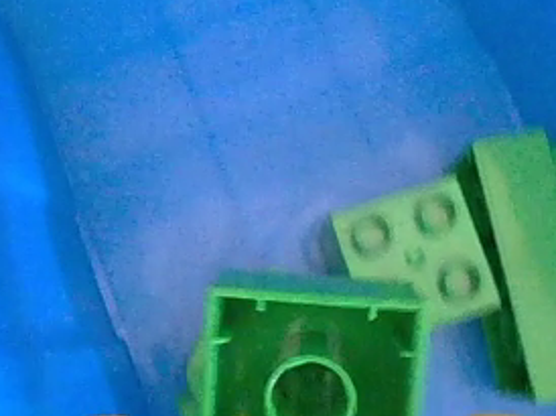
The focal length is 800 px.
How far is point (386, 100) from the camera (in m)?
0.23
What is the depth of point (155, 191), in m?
0.22
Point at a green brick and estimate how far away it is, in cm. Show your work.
Position in the image: (417, 238)
Edges: (394, 196), (437, 325)
Apparent size = sqrt((437 - 394)^2 + (325 - 196)^2) = 136 px
Actual size: about 3.1 cm
Distance from the camera = focal length * actual size / apparent size = 800 * 3.1 / 136 = 18.2 cm
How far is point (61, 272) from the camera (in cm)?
18.2
